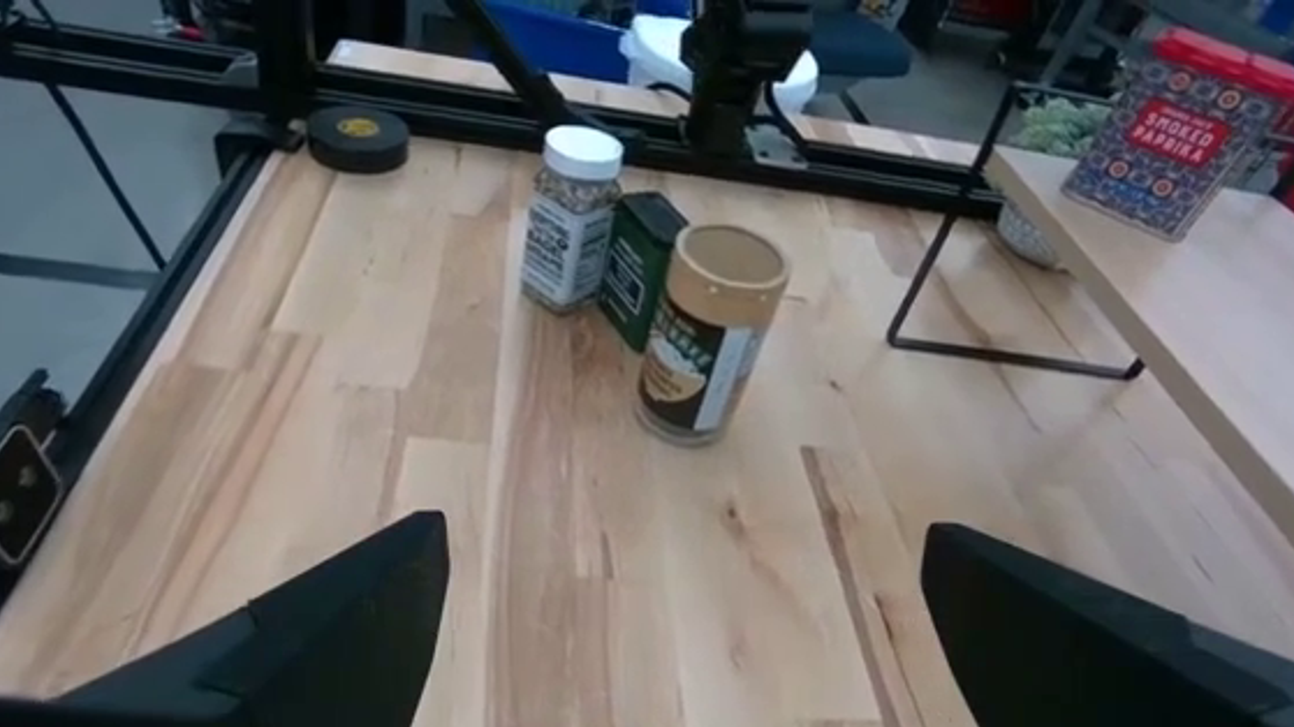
Looking at the picture, what's the actual width of the white-lidded jar near (568, 214), in inches? A rough figure will do. 2 inches
What gripper opening do I need for the tan cylinder near (711, 329), in inches? A rough figure will do. 2 inches
Check the length of the tan cylinder near (711, 329). Answer in inches. A rough figure will do. 5 inches
Hey, which is nearer the camera, the white-lidded jar near (568, 214) or the fuzzy green ball near (1056, 116)? the white-lidded jar
Can u tell how long the white-lidded jar near (568, 214) is
Answer in inches. A rough figure will do. 4 inches
The dark square tin near (644, 265) and the tan cylinder near (711, 329): which is further from the camera? the dark square tin
How long would a straight line from the fuzzy green ball near (1056, 116) to the white-lidded jar near (568, 214) be, in inches? A rough figure will do. 17 inches
